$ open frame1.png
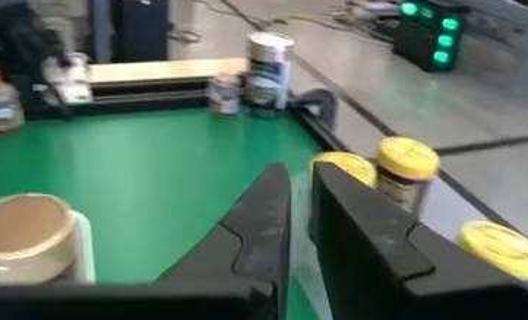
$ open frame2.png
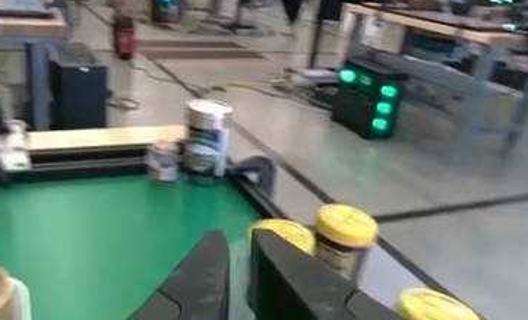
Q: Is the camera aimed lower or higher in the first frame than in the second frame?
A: Lower
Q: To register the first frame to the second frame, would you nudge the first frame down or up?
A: Down
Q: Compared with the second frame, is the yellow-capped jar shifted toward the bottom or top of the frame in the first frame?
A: Top
